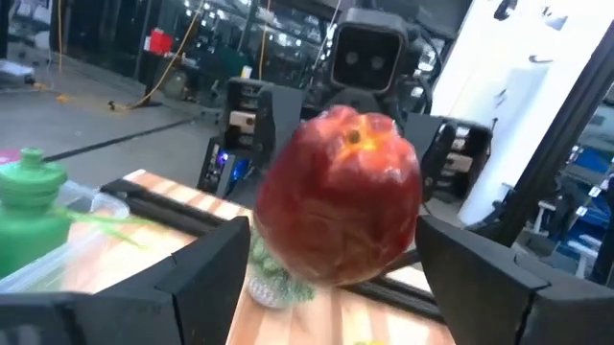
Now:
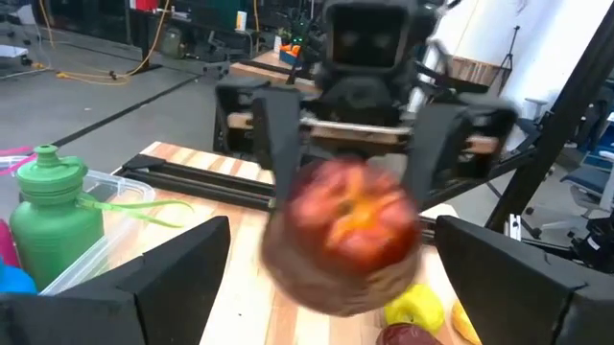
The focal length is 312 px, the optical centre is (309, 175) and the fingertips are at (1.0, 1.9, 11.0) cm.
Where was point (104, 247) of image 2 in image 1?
[60, 256]
